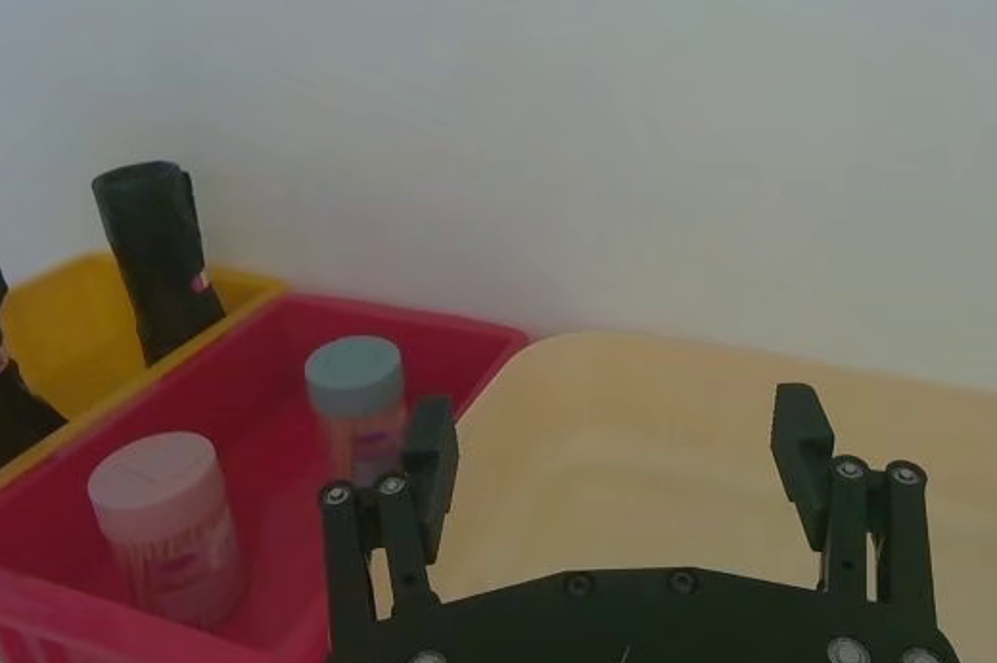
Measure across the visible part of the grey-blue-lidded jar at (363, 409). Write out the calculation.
Physical size ~ 4.2 cm
Edge pixels: (320, 417), (403, 403)
Apparent size = sqrt((403 - 320)**2 + (417 - 403)**2) = 84 px
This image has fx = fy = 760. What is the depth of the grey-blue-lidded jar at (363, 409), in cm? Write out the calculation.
Distance = focal length * physical size / apparent size = 760 * 4.2 / 84 = 38.0 cm
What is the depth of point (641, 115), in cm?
39.0
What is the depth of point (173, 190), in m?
0.422
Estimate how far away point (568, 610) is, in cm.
11.3
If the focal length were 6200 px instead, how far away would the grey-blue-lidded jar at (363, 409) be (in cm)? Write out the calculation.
Distance = focal length * physical size / apparent size = 6200 * 4.2 / 84 = 310.0 cm
